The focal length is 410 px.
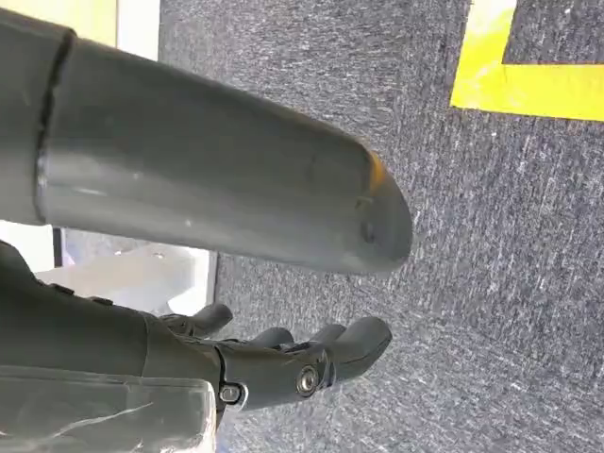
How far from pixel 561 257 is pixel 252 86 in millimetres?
697

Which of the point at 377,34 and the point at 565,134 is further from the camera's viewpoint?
the point at 377,34

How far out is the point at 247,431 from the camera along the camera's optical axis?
1.130 metres

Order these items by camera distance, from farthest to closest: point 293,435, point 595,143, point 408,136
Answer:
point 293,435 → point 408,136 → point 595,143

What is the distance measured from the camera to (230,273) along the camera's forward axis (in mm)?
1091

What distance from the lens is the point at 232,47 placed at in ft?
3.174

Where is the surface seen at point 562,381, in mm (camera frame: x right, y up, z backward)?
(330, -198, -538)

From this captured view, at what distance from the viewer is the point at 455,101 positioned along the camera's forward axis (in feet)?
1.958

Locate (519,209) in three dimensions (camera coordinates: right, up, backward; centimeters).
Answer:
(28.2, 2.1, -55.1)

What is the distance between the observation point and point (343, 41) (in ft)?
2.410

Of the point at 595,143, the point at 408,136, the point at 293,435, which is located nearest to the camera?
the point at 595,143

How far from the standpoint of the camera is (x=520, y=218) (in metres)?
0.551

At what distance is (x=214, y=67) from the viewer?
1.034m

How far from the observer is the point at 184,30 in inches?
43.59

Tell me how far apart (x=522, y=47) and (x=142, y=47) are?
1.139m

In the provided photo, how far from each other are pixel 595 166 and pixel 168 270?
96.0 cm

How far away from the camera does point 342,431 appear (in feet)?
2.796

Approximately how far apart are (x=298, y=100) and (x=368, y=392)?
59.1 cm

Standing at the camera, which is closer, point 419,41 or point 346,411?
point 419,41

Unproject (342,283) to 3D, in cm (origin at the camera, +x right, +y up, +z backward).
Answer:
(7.6, -11.1, -80.3)

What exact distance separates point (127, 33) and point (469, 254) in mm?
1242

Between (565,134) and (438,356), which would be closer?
(565,134)

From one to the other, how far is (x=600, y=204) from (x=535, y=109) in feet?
0.442
